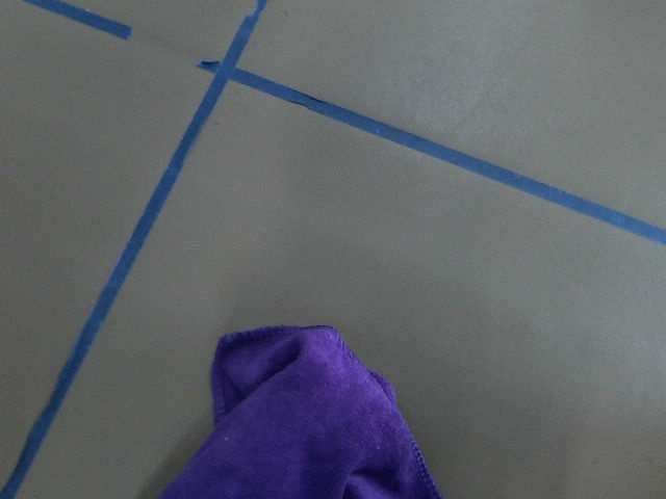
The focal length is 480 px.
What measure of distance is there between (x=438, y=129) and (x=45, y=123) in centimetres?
26.2

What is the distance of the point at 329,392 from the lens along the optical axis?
0.800 ft

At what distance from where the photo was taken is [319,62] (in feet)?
1.09

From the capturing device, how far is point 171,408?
0.28m

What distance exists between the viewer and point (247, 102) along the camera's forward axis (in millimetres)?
325

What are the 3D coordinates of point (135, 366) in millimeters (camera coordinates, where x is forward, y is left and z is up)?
(289, 119, -71)

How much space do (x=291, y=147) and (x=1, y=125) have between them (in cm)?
19.3

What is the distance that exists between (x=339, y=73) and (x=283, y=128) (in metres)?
0.06

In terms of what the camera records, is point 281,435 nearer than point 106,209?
Yes

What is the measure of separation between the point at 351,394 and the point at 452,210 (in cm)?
13.8

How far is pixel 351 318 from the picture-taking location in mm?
298

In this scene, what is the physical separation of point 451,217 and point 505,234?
36 millimetres

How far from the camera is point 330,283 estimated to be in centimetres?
30.2

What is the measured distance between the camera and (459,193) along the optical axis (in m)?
0.32

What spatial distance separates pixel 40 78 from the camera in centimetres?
32.4

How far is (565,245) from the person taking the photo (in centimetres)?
31.0

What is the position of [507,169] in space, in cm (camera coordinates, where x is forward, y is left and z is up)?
(32.0, -11.5, 5.2)

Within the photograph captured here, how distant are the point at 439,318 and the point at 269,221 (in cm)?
12.4

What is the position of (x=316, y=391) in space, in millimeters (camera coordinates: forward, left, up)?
(243, 9, -73)

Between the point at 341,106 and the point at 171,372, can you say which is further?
the point at 341,106

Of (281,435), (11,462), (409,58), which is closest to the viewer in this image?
(281,435)

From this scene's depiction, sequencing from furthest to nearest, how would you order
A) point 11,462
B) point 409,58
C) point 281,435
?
1. point 409,58
2. point 11,462
3. point 281,435

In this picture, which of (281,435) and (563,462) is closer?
(281,435)
